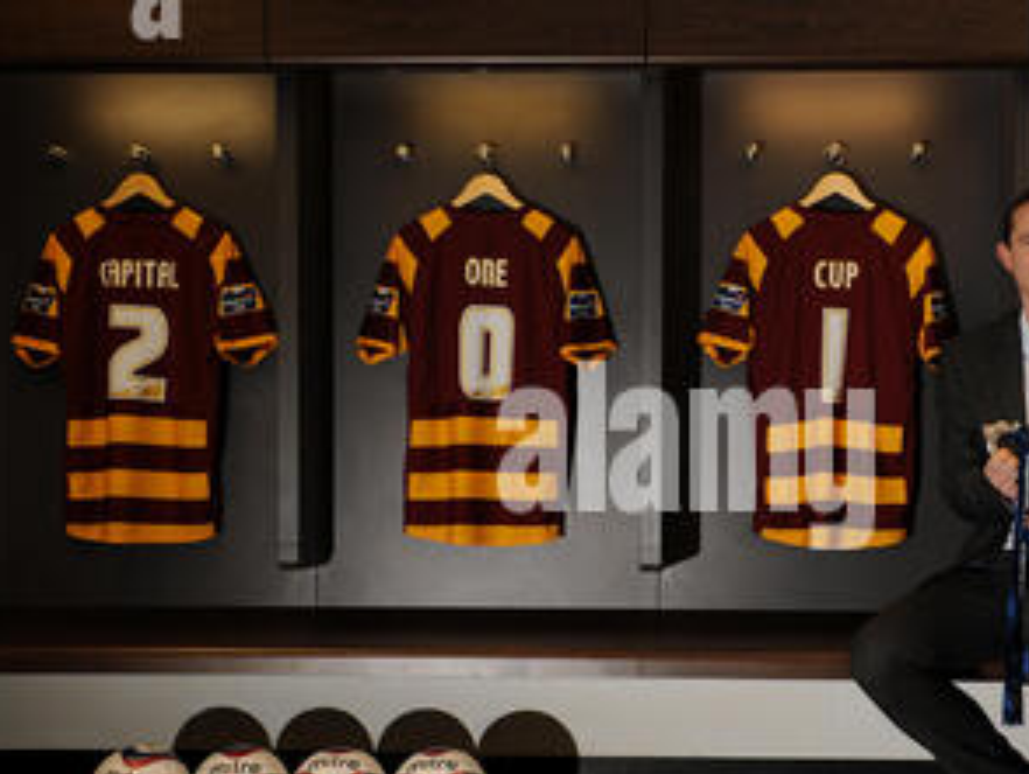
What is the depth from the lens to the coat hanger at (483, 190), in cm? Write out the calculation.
Edges: (451, 199), (523, 203)
Actual span across the line of sight ~ 18.2 cm
Apparent span = sqrt((523 - 451)**2 + (203 - 199)**2) = 72 px
Focal length ~ 1540 px
Distance = focal length * actual span / apparent span = 1540 * 18.2 / 72 = 389.3 cm
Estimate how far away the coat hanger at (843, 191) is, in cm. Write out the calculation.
Edges: (799, 199), (876, 204)
Actual span across the line of sight ~ 19.3 cm
Apparent span = sqrt((876 - 799)**2 + (204 - 199)**2) = 77 px
Distance = focal length * actual span / apparent span = 1540 * 19.3 / 77 = 386.0 cm
